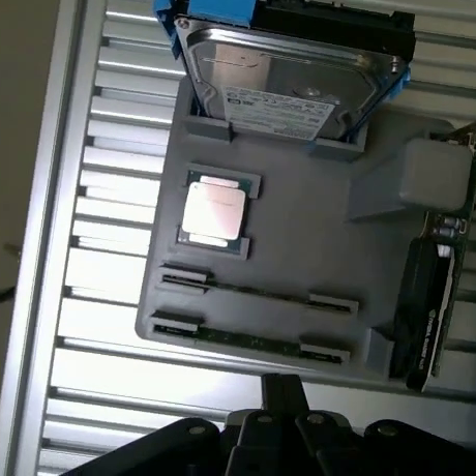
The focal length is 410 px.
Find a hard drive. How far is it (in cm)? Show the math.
Pixel: (303, 75)
Edge pixels: (182, 46), (403, 85)
Apparent size = sqrt((403 - 182)**2 + (85 - 46)**2) = 224 px
Real size ~ 10.3 cm
Depth = focal length * real size / apparent size = 410 * 10.3 / 224 = 18.9 cm
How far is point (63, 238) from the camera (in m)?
0.319
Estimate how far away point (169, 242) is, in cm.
30.9
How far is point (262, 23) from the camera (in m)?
0.165
